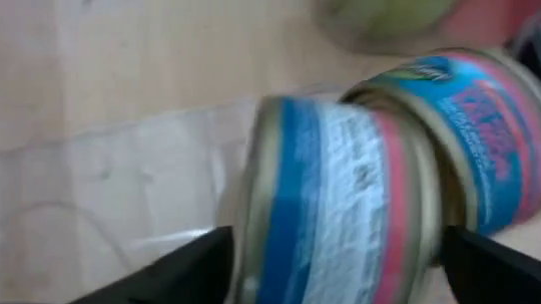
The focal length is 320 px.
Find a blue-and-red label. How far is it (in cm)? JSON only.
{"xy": [478, 99], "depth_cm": 10.5}
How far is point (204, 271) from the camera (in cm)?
8.1
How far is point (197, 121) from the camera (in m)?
0.164
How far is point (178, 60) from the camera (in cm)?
16.9
